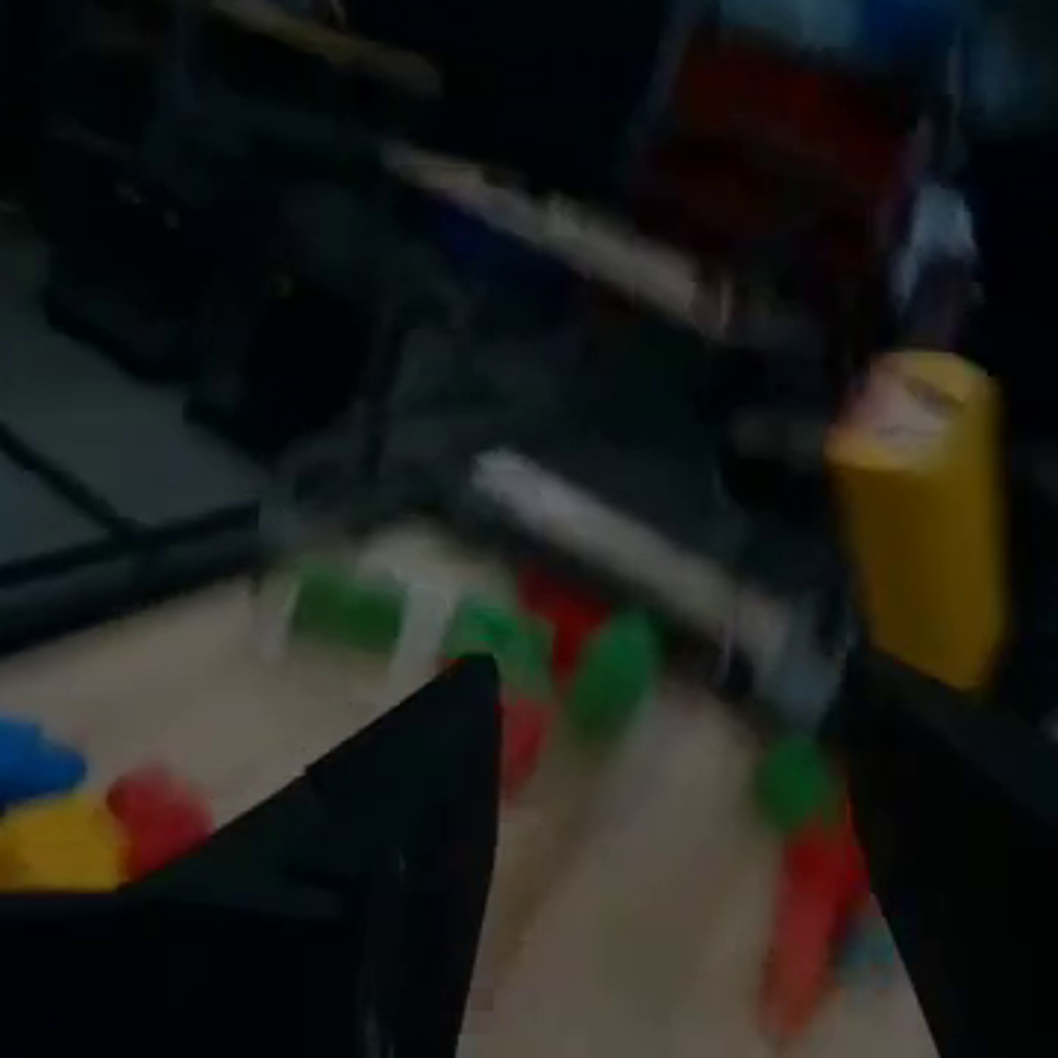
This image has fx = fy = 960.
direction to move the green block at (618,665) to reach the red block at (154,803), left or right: left
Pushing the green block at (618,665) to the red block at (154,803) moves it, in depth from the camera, closer
